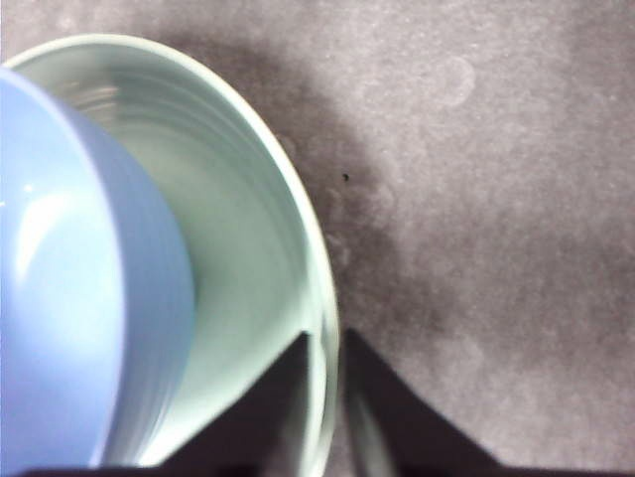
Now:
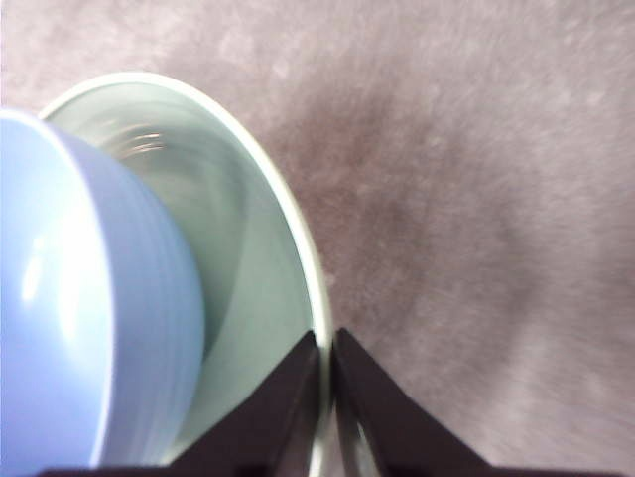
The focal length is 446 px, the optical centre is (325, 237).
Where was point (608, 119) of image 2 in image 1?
out of view
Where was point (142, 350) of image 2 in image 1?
moved
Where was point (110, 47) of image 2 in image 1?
out of view
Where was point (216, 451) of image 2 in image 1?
on the gripper
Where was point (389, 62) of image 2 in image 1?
out of view
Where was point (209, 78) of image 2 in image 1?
out of view
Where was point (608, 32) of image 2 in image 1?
out of view
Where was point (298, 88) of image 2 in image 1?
out of view
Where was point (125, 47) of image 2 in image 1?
out of view
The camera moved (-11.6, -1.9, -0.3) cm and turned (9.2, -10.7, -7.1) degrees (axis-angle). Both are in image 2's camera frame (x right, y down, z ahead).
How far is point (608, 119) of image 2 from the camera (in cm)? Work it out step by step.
In image 1: out of view, so can't triangulate
Estimated depth ≈ 18.6 cm
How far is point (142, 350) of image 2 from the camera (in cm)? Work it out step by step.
In image 1: it moved, so can't triangulate
Estimated depth ≈ 10.1 cm
